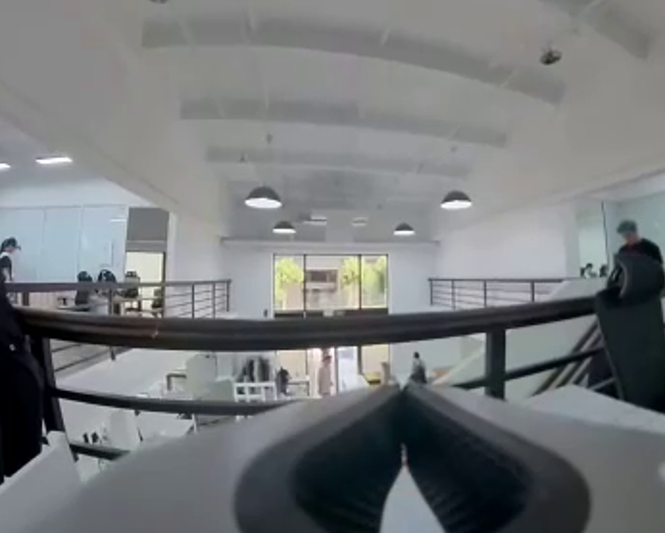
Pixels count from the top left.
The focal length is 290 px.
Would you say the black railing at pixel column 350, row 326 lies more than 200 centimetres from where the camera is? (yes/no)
No
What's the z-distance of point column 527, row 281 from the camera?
409.4 centimetres
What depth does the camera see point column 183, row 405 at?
73.3 centimetres
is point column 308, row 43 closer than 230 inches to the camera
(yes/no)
Yes
